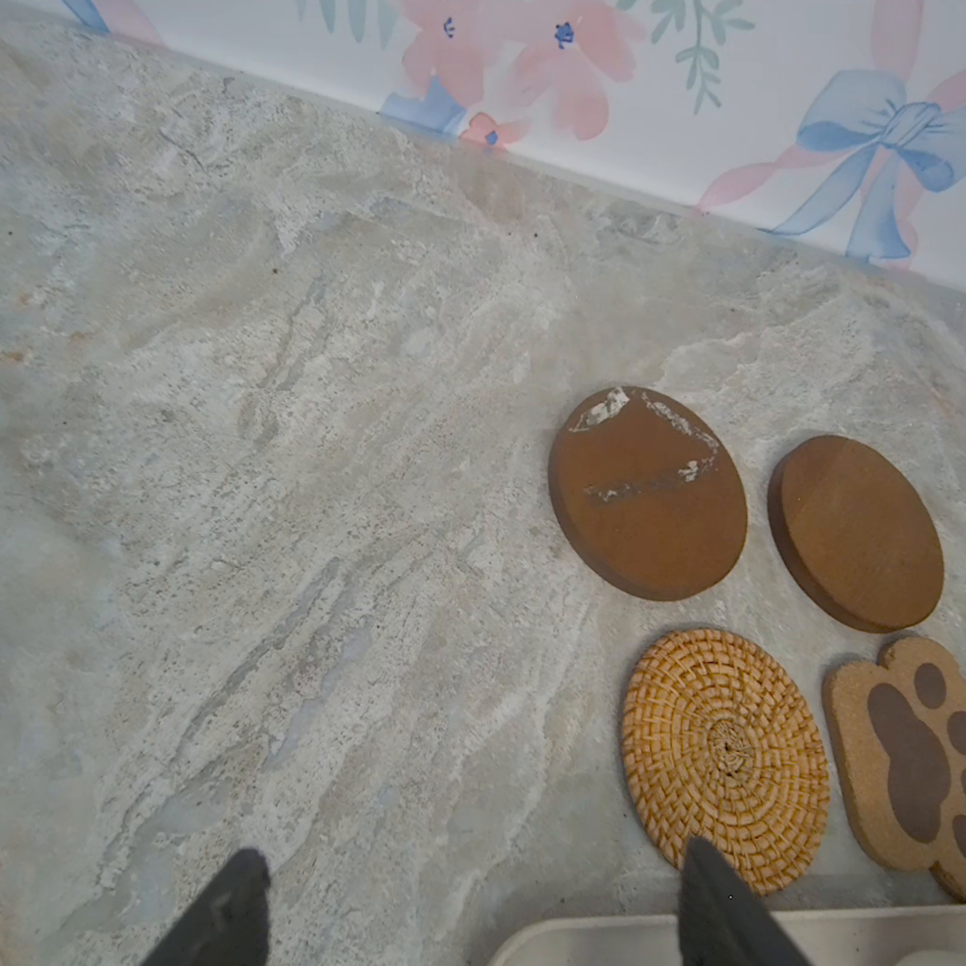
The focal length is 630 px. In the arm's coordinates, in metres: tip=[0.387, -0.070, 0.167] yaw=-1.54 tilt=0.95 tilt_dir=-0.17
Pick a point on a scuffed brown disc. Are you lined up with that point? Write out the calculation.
Scuffed brown disc: pixel (649, 495)
Where the gripper would land, going straight down: (342, 867)
Gap right in the image ≈ 0.140 m
Gap up in the image ≈ 0.154 m
Image right, in the arm's axes = (cos(yaw), sin(yaw)) = (cos(-1.54), sin(-1.54)) = (0.031, -1.000)
Image up, in the arm's axes = (-sin(yaw), cos(yaw)) = (1.000, 0.031)
Move = gap right × image right + gap up × image up = 0.140 × (0.031, -1.000) + 0.154 × (1.000, 0.031) = (0.158, -0.135) m
Goal = tip + move = (0.387, -0.070) + (0.158, -0.135) = (0.545, -0.205) m
Distance to move = √(0.158² + (-0.135)²) = 0.208 m
Lined up (within 0.02 m)? 0.208 ≥ 0.02, so no
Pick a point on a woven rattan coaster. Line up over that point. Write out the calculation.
Woven rattan coaster: pixel (724, 752)
Where the gripper would land, going straight down: (342, 867)
Gap right in the image ≈ 0.167 m
Gap up in the image ≈ 0.041 m
Image right, in the arm's axes = (cos(yaw), sin(yaw)) = (cos(-1.54), sin(-1.54)) = (0.031, -1.000)
Image up, in the arm's axes = (-sin(yaw), cos(yaw)) = (1.000, 0.031)
Move = gap right × image right + gap up × image up = 0.167 × (0.031, -1.000) + 0.041 × (1.000, 0.031) = (0.046, -0.166) m
Goal = tip + move = (0.387, -0.070) + (0.046, -0.166) = (0.433, -0.236) m
Distance to move = √(0.046² + (-0.166)²) = 0.172 m
Lined up already (within 0.02 m)? 0.172 ≥ 0.02, so no
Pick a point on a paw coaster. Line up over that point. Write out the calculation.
Paw coaster: pixel (942, 799)
Where the gripper would land, going straight down: (342, 867)
Gap right in the image ≈ 0.290 m
Gap up in the image ≈ 0.023 m
Image right, in the arm's axes = (cos(yaw), sin(yaw)) = (cos(-1.54), sin(-1.54)) = (0.031, -1.000)
Image up, in the arm's axes = (-sin(yaw), cos(yaw)) = (1.000, 0.031)
Move = gap right × image right + gap up × image up = 0.290 × (0.031, -1.000) + 0.023 × (1.000, 0.031) = (0.032, -0.289) m
Goal = tip + move = (0.387, -0.070) + (0.032, -0.289) = (0.419, -0.359) m
Distance to move = √(0.032² + (-0.289)²) = 0.291 m
Lined up already (within 0.02 m)? 0.291 ≥ 0.02, so no
